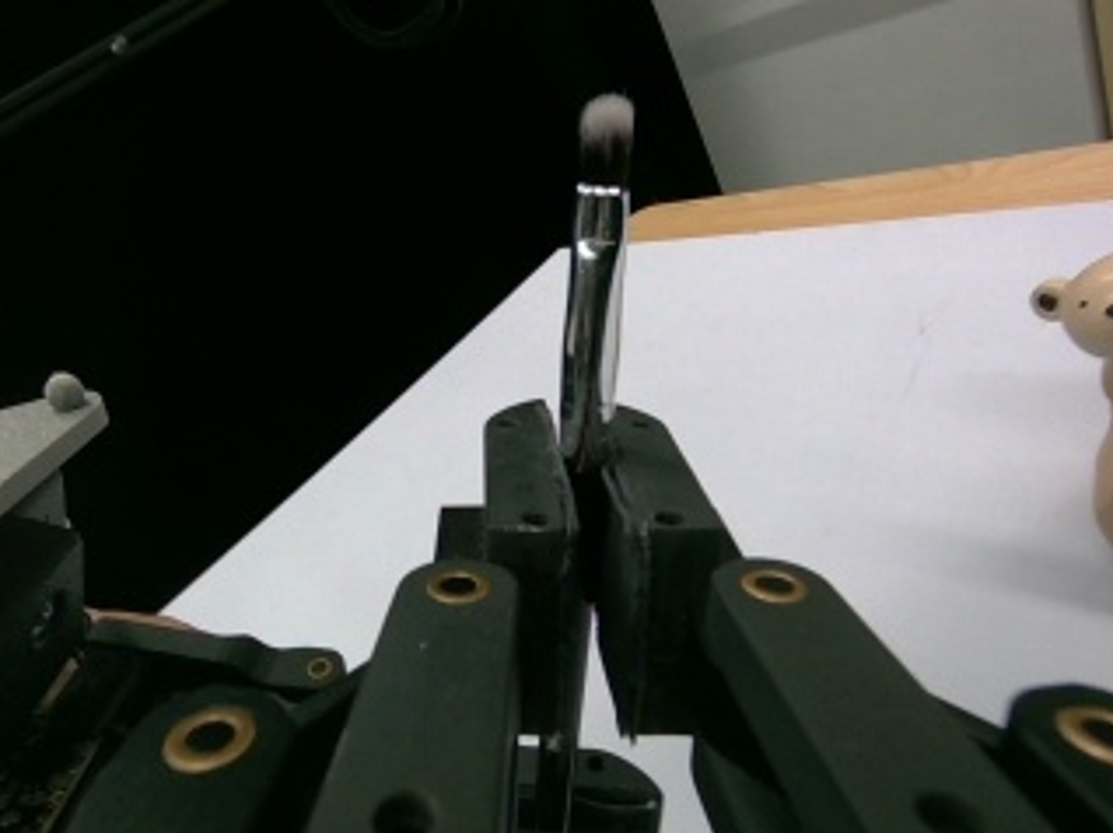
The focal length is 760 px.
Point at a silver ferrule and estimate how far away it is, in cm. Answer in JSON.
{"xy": [596, 295], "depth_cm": 8.7}
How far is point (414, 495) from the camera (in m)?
0.46
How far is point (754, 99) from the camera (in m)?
1.53
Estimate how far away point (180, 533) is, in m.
1.17
